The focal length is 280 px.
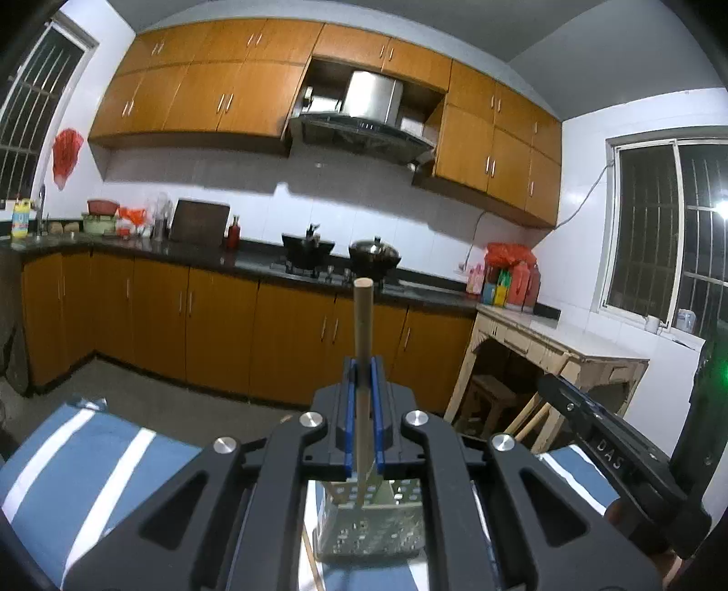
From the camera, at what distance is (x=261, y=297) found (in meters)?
1.285

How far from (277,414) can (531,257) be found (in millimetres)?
2078

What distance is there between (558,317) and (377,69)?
205.6 centimetres

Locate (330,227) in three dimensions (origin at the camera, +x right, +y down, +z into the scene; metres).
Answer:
(-0.219, -0.465, 1.823)

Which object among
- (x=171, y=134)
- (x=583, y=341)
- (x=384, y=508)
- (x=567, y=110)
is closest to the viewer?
(x=384, y=508)

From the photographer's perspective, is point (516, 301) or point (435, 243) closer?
point (516, 301)

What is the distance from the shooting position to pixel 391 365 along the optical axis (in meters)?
1.477

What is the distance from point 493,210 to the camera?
6.262ft

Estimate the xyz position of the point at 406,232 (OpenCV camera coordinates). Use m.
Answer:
(0.301, -0.455, 1.920)

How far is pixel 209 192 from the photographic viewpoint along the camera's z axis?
1.624 m

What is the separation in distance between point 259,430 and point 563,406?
1.381m

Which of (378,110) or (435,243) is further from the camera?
(435,243)

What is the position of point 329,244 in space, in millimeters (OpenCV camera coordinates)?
(-184, -284, 1505)

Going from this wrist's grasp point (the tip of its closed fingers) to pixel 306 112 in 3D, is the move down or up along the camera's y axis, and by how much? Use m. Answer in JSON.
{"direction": "up", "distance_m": 1.025}

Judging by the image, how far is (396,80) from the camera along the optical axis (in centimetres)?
139.4

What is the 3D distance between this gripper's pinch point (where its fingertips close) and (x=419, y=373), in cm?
147.8

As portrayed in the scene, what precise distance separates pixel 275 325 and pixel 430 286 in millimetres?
1166

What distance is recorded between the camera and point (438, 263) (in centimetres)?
200.7

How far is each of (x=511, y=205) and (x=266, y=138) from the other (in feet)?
5.293

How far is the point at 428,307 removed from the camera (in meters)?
1.442

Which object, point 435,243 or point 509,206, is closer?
point 509,206

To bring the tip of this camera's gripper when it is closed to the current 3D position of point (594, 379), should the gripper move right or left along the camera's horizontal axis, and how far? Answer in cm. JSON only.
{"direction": "right", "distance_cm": 87.4}

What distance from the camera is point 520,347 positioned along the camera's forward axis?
3.470ft

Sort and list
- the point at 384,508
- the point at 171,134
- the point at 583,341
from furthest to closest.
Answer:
the point at 171,134, the point at 583,341, the point at 384,508

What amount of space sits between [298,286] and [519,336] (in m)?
1.040

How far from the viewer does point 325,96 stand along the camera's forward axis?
1611 mm

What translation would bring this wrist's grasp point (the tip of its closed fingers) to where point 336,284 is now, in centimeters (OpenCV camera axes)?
(-13.0, -9.4, 122.0)
